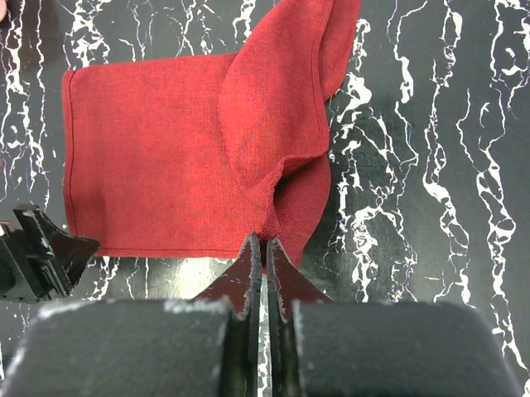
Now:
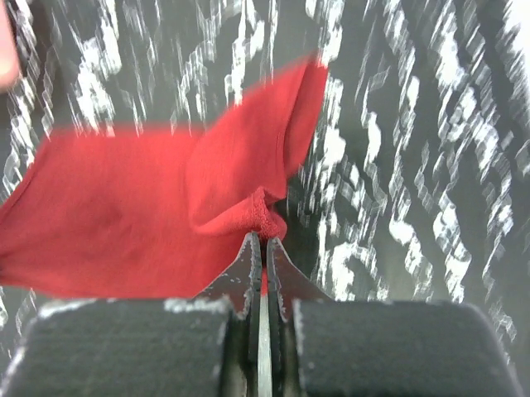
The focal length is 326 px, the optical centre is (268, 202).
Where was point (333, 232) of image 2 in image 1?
[355, 191]
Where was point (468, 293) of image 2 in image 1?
[510, 264]
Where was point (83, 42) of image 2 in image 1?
out of view
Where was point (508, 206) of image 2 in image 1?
out of view
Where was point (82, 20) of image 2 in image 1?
out of view
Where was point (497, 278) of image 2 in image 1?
out of view
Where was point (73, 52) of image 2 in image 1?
out of view
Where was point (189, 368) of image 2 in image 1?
on the gripper
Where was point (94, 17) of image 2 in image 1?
out of view
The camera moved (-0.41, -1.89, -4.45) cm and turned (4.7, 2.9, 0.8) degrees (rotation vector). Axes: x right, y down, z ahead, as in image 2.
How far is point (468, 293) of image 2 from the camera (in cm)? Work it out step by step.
Match in image 1: (510, 264)
Lens distortion: small
Corrected for the turn = (510, 264) rotated by (-4.7, -2.9, -0.8) degrees = (490, 286)
Parallax in x = 490 - 468 = 22 px
Pixels from centre = 490 - 268 = 222 px
Depth = (focal length · move right - pixels from centre · move ahead) / parallax = (326 · (-0.41) - 222 · (-4.45)) / 22 = (-133.66 - (-987.9)) / 22 = 854.24 / 22 = 38.8 cm
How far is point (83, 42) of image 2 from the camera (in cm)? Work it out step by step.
Match in image 1: out of view, so can't triangulate
Depth by eye ≈ 48.1 cm
